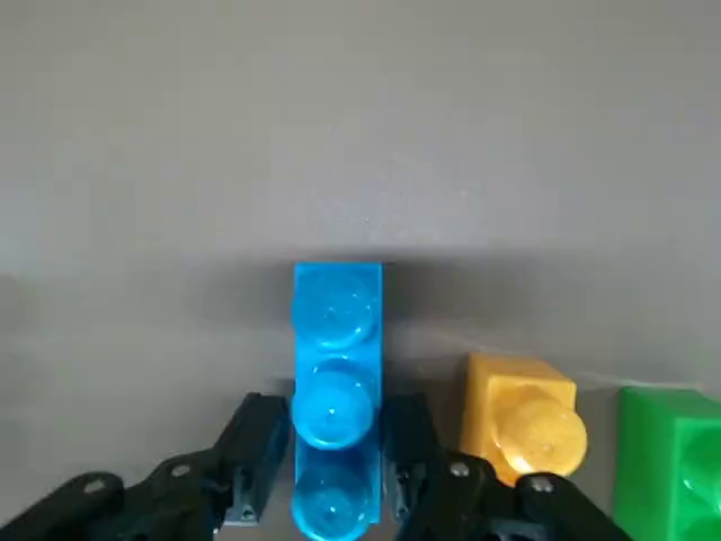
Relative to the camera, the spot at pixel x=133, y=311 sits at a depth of 19.6 cm.
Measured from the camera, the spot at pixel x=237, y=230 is 19.3 cm away.
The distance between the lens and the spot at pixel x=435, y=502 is 8.9 cm.
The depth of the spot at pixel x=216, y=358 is 19.5 cm.
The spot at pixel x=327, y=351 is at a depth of 14.3 cm.
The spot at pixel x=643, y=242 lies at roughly 18.4 cm from the camera.
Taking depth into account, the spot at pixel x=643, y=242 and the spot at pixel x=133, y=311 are 22.6 cm apart.
